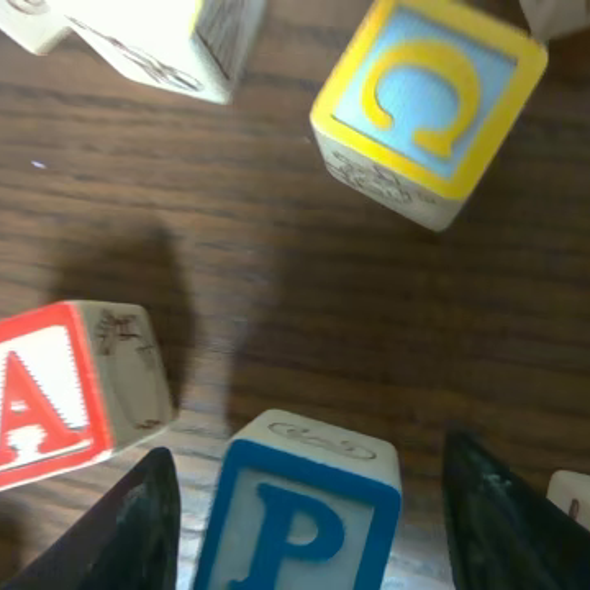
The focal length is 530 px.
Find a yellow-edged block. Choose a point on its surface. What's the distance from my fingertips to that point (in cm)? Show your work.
Where the fingertips would meet: pixel (293, 487), depth ≈ 9.5 cm
Yellow-edged block: pixel (440, 68), depth ≈ 8.8 cm
Ahead = object depth - fingertip depth = 8.8 - 9.5 = -0.7 cm
Right of the fingertips ≈ 2.4 cm
Down from the fingertips ≈ -7.2 cm
Straight-line distance = √(ahead² + right² + down²) = √((-0.7)² + 2.4² + (-7.2)²) = 7.6 cm
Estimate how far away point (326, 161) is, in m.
0.110
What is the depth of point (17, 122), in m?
0.133
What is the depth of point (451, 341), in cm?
11.4
